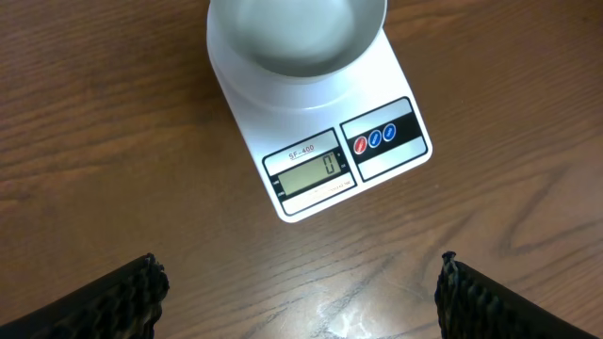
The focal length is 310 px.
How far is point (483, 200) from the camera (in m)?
0.29
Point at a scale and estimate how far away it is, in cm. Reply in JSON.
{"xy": [334, 131], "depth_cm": 26.4}
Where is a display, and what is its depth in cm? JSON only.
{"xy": [321, 168], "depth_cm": 26.4}
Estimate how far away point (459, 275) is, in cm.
9.0
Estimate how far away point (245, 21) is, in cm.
24.1
